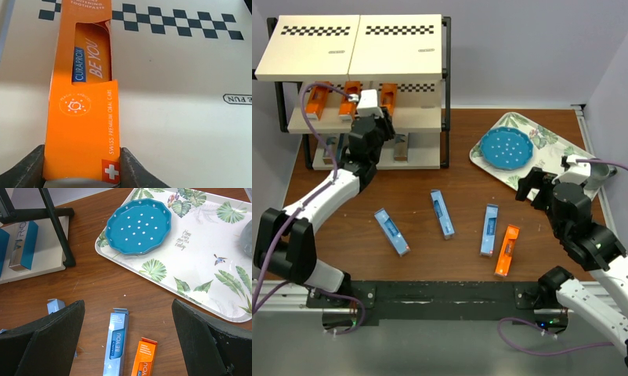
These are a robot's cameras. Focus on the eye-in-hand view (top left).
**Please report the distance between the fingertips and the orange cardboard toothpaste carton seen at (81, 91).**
about 1.3 inches

